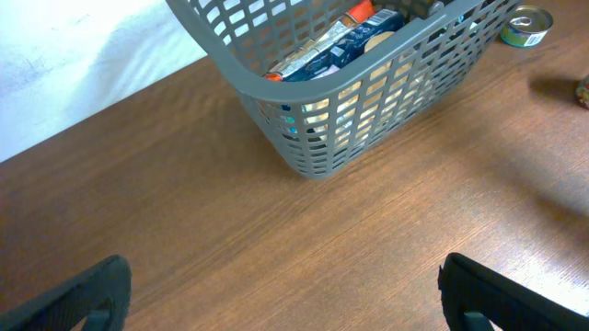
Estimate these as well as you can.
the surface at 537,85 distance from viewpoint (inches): 20.6
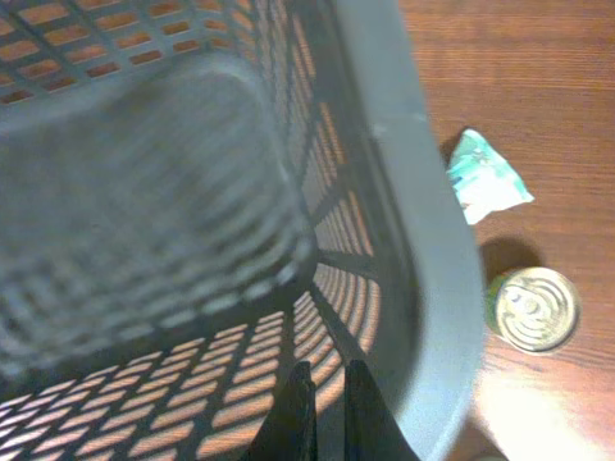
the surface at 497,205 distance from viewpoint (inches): 14.2
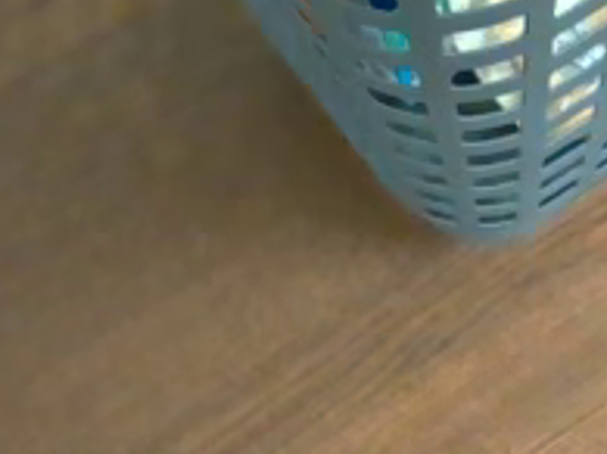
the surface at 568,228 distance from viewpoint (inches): 18.8
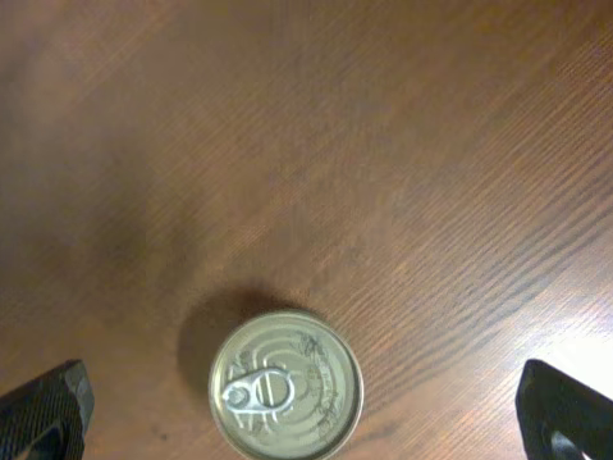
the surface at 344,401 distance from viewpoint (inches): 8.1
